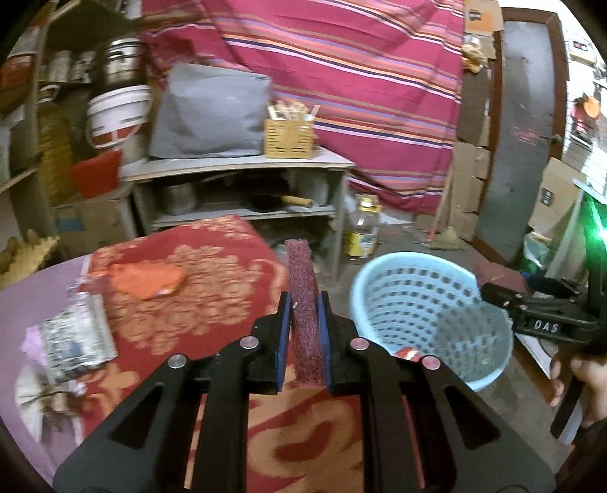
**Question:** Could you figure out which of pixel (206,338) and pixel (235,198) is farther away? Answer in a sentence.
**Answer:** Pixel (235,198) is the more distant one.

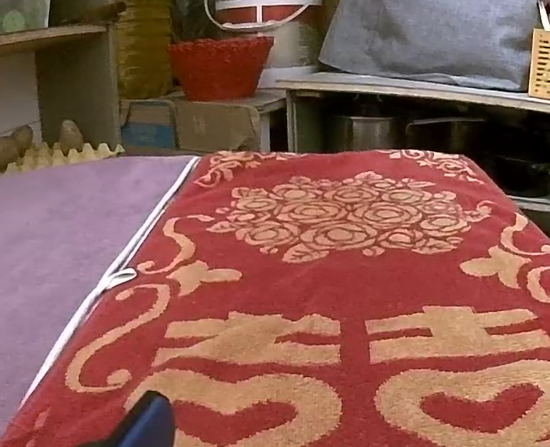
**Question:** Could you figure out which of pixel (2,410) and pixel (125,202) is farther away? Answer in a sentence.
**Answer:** Pixel (125,202) is the more distant one.

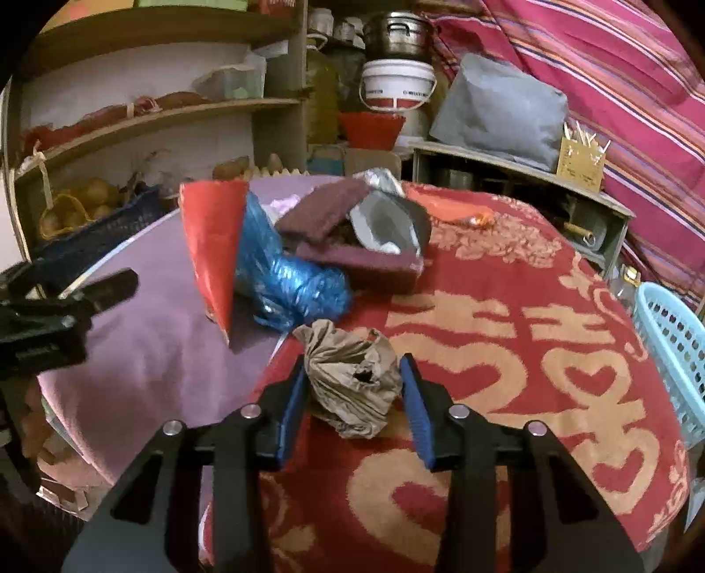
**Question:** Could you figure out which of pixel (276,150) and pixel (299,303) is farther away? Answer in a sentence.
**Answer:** Pixel (276,150) is the more distant one.

